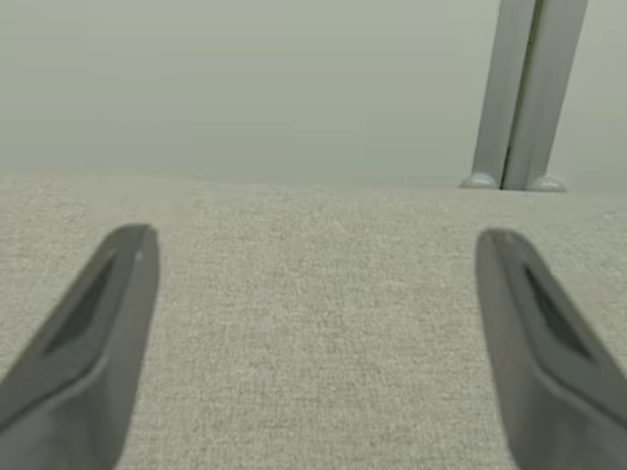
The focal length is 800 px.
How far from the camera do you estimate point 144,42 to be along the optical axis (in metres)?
0.717

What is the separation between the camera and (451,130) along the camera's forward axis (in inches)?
30.35

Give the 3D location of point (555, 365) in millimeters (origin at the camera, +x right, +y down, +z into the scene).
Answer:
(25, 13, 81)

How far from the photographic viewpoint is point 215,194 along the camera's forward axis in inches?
17.57

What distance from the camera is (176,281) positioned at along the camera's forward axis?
35.8 cm

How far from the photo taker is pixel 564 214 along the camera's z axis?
17.70 inches

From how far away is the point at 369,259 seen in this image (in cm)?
38.3

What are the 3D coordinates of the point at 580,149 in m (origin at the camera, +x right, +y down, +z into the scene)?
(0.265, -0.086, 0.787)

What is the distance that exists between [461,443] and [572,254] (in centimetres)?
15.9

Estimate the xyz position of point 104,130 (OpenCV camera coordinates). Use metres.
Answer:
(-0.203, -0.103, 0.759)

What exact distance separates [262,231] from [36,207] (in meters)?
0.125

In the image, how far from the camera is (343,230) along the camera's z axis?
41.1cm

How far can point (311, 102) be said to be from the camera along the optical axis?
752mm

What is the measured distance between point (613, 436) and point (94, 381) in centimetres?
5.1

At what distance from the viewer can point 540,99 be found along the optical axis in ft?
2.494
